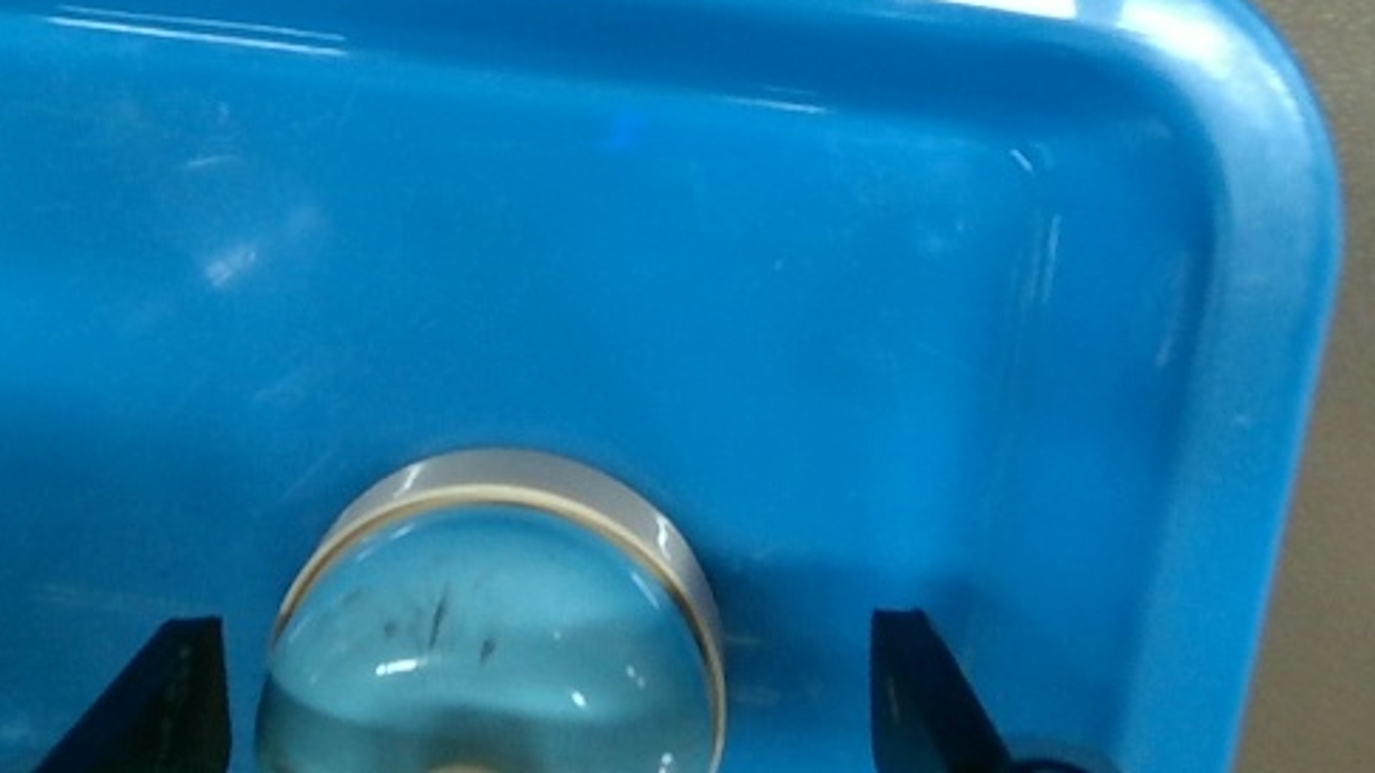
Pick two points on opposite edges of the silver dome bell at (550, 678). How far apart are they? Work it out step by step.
Real size ≈ 5.8 cm
Edges: (267, 678), (725, 678)
Apparent size = 725 - 267 = 458 px
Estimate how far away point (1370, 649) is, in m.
0.16
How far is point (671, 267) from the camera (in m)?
0.15
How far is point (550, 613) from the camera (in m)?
0.13
